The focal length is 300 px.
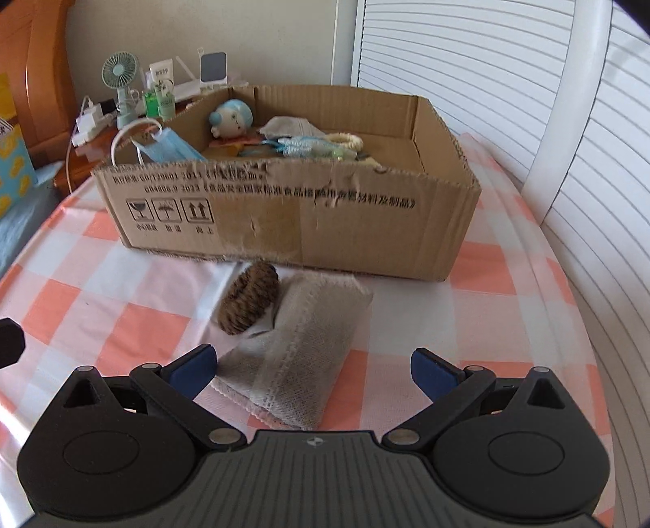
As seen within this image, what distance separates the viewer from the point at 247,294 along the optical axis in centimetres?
16.2

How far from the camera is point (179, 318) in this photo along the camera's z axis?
0.590 ft

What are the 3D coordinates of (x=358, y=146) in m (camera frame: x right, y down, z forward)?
(0.046, -0.139, 0.293)

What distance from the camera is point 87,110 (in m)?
0.53

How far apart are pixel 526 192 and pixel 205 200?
369 millimetres

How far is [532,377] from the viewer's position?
0.07 meters

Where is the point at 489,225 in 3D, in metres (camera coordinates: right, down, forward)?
(0.165, -0.051, 0.248)

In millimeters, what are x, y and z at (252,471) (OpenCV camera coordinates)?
(-11, 35, 46)

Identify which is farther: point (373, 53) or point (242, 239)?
point (373, 53)

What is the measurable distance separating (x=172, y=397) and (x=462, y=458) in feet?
0.23

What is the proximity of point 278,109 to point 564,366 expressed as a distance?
0.41m

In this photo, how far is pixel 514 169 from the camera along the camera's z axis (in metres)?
0.35

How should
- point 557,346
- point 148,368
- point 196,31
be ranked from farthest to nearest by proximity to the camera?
1. point 196,31
2. point 557,346
3. point 148,368

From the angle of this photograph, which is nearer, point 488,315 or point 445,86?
point 488,315

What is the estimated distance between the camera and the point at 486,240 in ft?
0.76

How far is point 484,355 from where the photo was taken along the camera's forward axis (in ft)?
0.53

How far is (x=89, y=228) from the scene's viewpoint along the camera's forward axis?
240mm

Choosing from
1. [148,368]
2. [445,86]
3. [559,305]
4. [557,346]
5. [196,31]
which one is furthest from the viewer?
[196,31]

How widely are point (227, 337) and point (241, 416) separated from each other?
0.160 feet

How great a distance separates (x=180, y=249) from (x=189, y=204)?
48 millimetres

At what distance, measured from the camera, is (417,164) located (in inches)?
11.55

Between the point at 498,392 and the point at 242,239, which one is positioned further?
the point at 242,239

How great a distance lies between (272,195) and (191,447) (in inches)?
5.41
